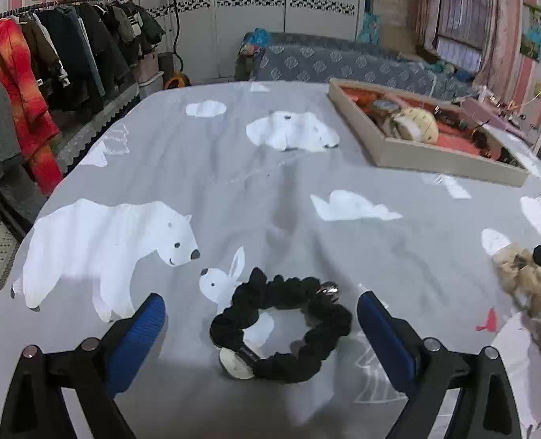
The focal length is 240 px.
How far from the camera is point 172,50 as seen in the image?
243.4 cm

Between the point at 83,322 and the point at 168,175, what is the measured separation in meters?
0.15

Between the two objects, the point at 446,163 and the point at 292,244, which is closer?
the point at 292,244

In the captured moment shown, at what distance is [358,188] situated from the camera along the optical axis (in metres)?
0.21

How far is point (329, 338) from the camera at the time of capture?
0.10 metres

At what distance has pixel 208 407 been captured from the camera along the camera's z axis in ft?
0.30

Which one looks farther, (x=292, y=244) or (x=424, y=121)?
(x=424, y=121)

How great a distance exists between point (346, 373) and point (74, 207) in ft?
0.83

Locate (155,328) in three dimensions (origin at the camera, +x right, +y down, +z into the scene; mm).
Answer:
(-51, 49, 94)

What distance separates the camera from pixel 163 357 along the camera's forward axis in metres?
0.11

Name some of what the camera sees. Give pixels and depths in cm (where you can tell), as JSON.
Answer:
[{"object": "black scrunchie", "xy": [281, 330], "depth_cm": 12.4}, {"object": "clothes rack", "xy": [33, 70]}]

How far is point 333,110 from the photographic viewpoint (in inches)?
13.28

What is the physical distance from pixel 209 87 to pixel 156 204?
32.0cm

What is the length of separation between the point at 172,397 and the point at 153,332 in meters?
0.04

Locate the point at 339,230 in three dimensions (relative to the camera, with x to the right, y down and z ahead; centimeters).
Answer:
(5.1, 0.8, 17.6)

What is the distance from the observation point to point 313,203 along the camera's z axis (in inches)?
7.64

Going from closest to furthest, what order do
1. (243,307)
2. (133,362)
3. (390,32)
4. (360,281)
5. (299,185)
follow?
(133,362) → (243,307) → (360,281) → (299,185) → (390,32)

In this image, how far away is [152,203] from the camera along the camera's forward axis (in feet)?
0.62
